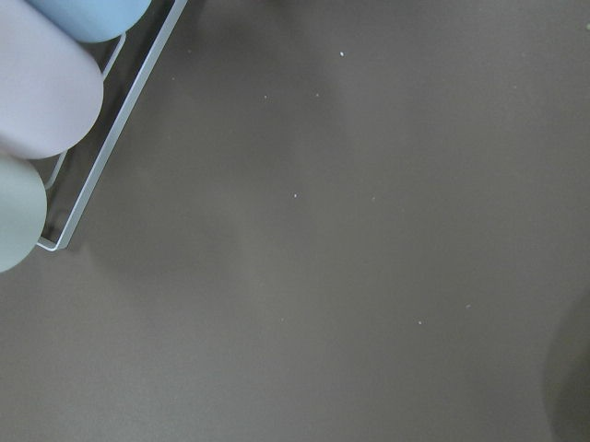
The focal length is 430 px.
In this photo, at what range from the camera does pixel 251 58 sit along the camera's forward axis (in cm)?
32.4

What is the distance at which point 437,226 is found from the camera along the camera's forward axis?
33.0 cm

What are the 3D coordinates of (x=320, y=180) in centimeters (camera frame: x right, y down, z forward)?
(1.9, -3.3, 33.0)

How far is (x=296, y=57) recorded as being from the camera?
0.324m

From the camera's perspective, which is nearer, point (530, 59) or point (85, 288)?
point (530, 59)

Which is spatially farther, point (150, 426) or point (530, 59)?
point (150, 426)

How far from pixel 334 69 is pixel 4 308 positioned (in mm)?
324

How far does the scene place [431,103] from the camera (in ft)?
1.057

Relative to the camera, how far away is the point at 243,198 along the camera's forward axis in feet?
1.093

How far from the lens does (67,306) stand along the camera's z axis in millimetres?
344

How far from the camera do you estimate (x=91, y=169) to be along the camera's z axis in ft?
1.083

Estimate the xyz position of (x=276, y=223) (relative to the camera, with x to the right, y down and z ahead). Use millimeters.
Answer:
(-15, 0, 334)

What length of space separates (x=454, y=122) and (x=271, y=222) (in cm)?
15.7

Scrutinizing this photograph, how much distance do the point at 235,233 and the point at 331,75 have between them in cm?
14.1

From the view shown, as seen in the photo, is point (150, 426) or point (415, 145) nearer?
point (415, 145)

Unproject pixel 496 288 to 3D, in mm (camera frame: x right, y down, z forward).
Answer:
(156, 51, 332)

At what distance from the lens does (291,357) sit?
13.41 inches

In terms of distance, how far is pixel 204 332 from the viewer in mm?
341

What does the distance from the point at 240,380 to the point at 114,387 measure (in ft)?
0.336

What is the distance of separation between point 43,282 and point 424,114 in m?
0.326

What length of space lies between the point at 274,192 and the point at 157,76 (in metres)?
0.126
